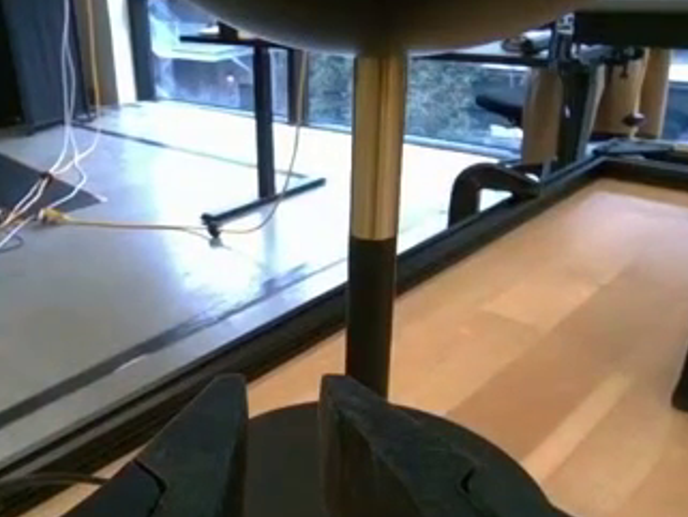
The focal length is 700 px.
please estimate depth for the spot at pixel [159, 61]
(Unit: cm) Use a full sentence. From the viewpoint of this photo, the spot at pixel [159, 61] is 501.6 cm away.
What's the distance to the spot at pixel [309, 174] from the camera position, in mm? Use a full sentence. The estimated depth of the spot at pixel [309, 174] from the camera is 3716 mm.
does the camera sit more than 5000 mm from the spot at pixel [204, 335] nope
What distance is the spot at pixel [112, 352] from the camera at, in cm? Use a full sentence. Looking through the camera, the spot at pixel [112, 352] is about 204.6 cm away.
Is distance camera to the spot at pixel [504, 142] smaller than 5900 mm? yep
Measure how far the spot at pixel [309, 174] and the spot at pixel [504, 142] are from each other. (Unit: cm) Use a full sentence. As the crow flies, the spot at pixel [309, 174] to the spot at pixel [504, 142] is 99.3 cm.
